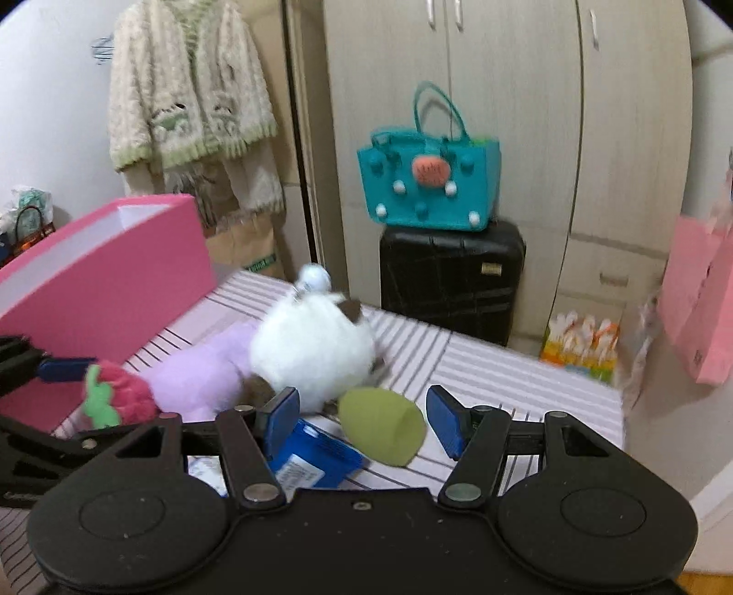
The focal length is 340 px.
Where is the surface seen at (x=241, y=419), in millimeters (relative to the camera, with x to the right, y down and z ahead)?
(-34, 29, 91)

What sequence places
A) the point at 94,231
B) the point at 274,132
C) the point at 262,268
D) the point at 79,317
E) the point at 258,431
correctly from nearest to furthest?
the point at 258,431
the point at 79,317
the point at 94,231
the point at 274,132
the point at 262,268

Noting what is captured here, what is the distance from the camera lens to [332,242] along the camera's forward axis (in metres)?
1.251

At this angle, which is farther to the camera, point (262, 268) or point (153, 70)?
point (262, 268)

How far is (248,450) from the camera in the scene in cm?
7.3

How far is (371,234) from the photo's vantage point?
1.072 m

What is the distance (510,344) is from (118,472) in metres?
1.189

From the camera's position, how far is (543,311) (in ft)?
3.208

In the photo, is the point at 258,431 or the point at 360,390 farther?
the point at 360,390

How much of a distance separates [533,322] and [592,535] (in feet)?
3.651

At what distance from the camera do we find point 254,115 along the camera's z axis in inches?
36.70

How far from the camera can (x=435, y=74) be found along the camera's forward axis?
71.3cm

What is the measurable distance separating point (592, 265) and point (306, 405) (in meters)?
0.969

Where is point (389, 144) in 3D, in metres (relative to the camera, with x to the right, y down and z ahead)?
(0.065, -0.391, 0.695)

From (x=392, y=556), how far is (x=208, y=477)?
161 mm

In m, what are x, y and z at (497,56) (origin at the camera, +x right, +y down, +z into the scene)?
(0.346, -0.660, 0.620)

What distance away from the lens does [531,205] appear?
0.818 meters

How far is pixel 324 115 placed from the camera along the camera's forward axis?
2.974 feet

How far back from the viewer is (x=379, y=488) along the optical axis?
173mm

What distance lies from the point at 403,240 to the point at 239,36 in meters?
0.886

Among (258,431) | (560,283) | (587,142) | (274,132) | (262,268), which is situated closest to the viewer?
(258,431)

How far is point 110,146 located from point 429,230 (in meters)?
0.925
